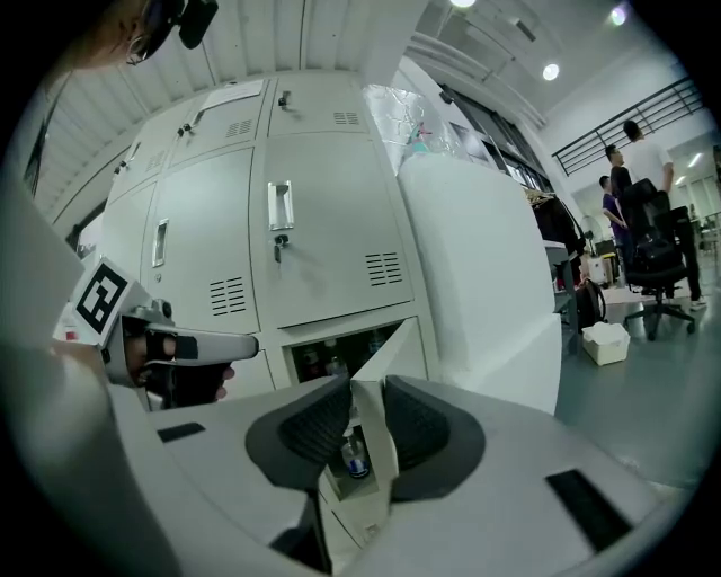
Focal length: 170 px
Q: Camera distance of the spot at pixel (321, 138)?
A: approx. 33.0 centimeters
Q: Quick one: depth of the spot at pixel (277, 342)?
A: approx. 27.1 centimeters
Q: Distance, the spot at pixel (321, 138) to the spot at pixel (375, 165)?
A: approx. 15.4 centimeters
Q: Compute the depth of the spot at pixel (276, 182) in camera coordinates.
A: approx. 29.3 centimeters
